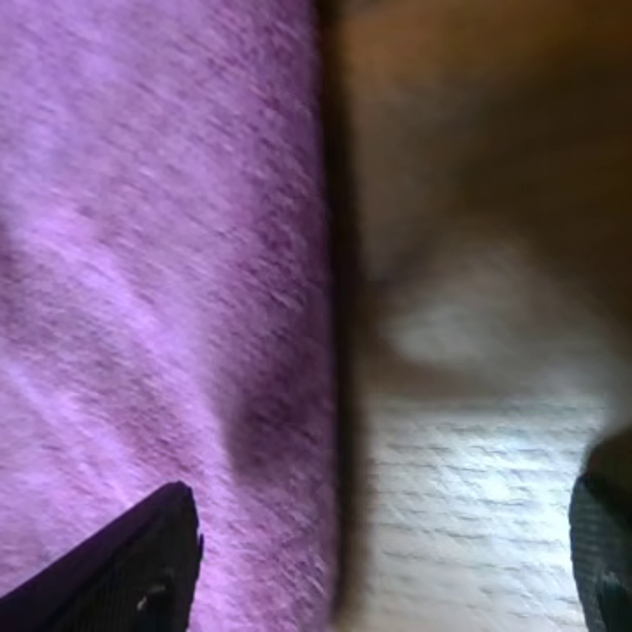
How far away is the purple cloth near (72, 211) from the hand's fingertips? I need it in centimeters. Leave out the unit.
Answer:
9.7
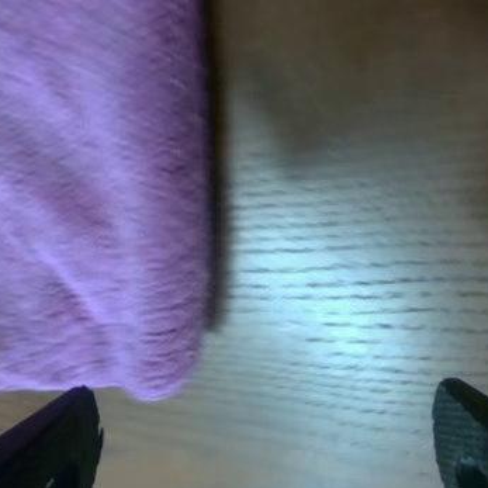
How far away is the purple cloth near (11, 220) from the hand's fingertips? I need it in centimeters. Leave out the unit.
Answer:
12.3
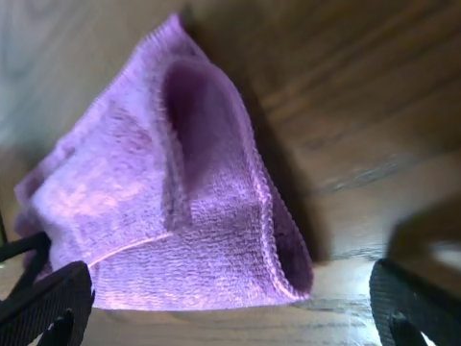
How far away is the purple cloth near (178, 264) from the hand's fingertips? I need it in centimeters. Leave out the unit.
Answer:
5.5
